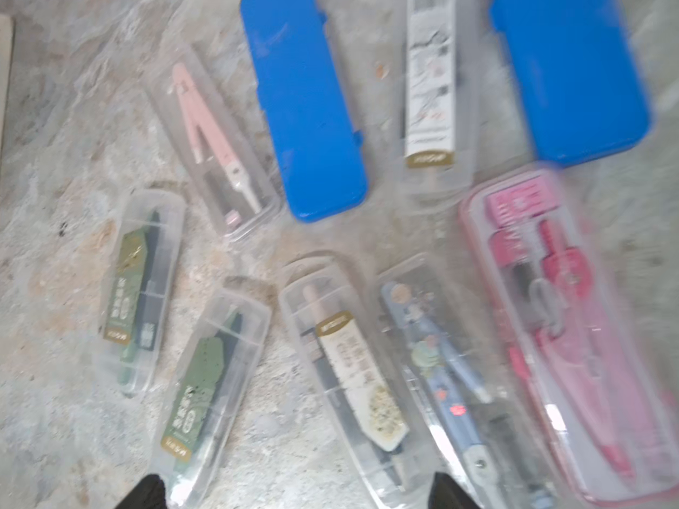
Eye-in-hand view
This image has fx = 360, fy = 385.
Operator: Looking down the gripper's axis, how far ahead of the tips is the barcode label at [427, 1]?
Robot: 8.0 in.
Operator: Looking down the gripper's axis, how far ahead of the tips is the blue case at [315, 138]?
Robot: 6.9 in.
Operator: how much do we translate the arm in the plane at right angles to the fingers to target the barcode label at [427, 1]
Robot: Right: 3.1 in, then up: 5.2 in.
Operator: What side-to-side motion aligns the claw with the blue case at [315, 138]?
Robot: Right: 0.5 in.
